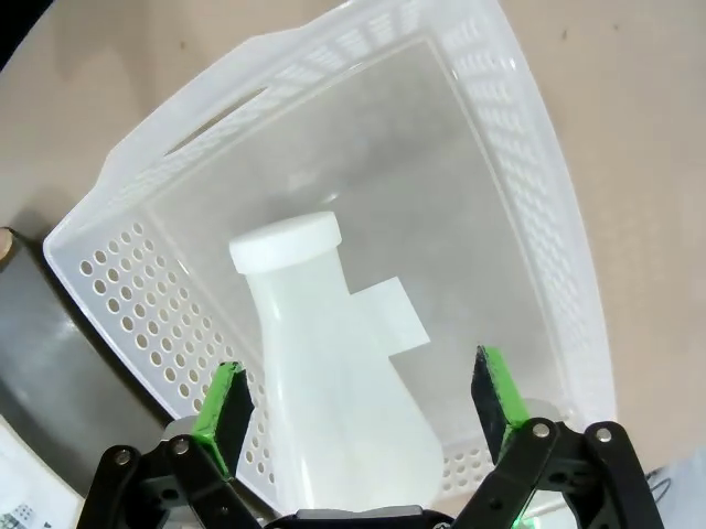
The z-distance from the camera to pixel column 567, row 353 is 23 centimetres.
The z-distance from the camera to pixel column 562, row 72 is 16 centimetres.
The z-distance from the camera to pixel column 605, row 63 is 16 centimetres.
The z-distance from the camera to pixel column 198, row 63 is 18 centimetres.
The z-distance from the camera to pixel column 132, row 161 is 13 centimetres.
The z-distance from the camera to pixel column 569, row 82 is 17 centimetres.
